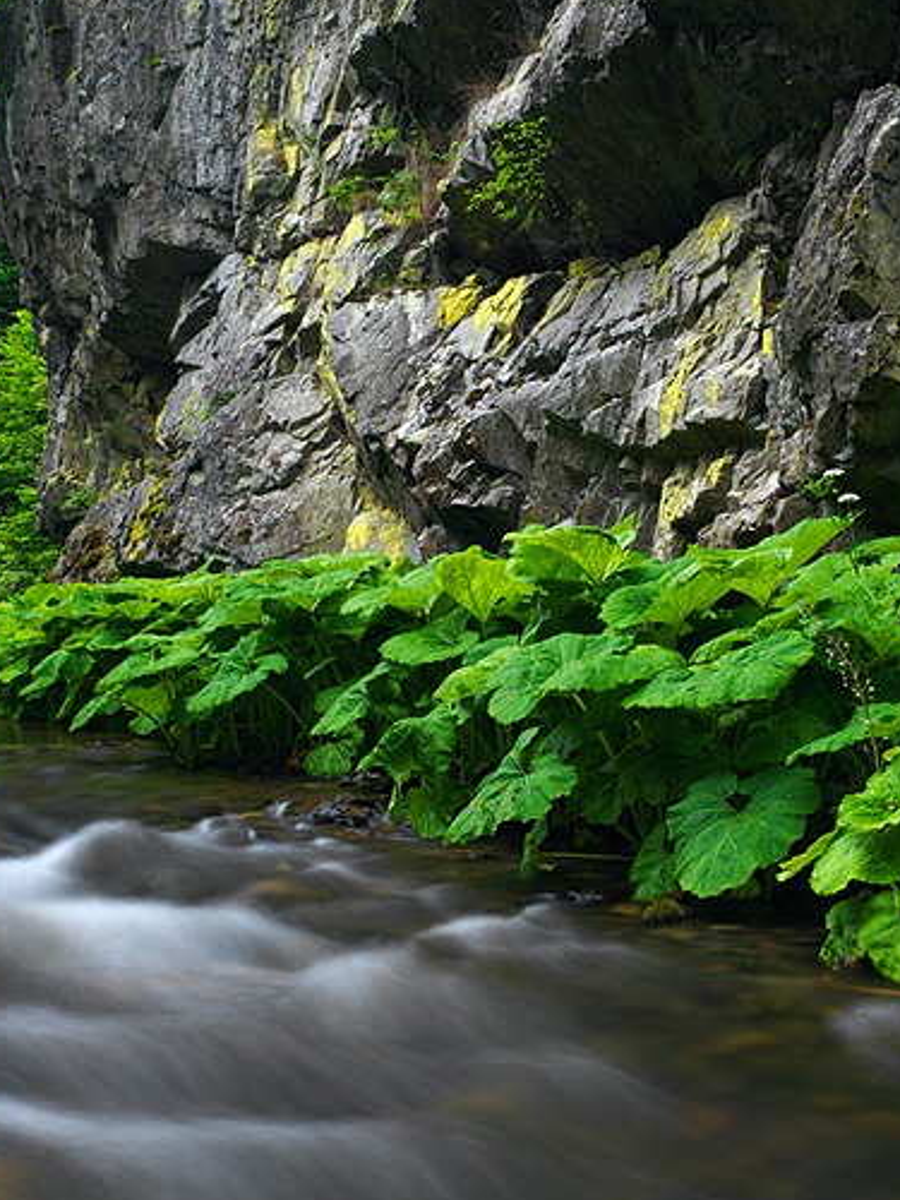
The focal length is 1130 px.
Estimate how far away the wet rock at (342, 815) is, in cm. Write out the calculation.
Endpoints: (300, 817), (384, 821)
Physical size ≈ 36.1 cm
Apparent size = √((384 - 300)² + (821 - 817)²) = 84 px
Distance = focal length × physical size / apparent size = 1130 × 36.1 / 84 = 485.6 cm
